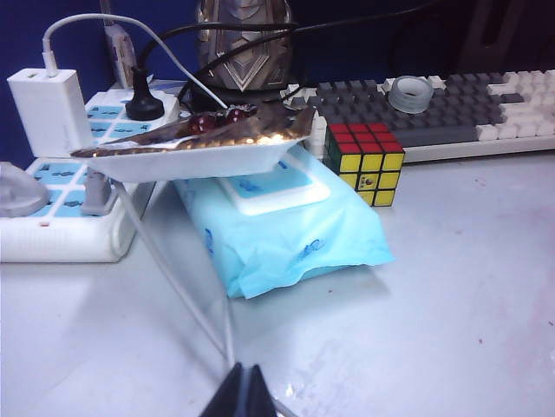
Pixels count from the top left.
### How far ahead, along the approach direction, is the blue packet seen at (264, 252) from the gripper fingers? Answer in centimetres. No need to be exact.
13 cm

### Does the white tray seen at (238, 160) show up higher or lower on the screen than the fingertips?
higher

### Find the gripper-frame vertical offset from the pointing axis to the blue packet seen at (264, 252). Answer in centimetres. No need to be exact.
down 6 cm

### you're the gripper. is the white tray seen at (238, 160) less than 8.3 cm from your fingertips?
no

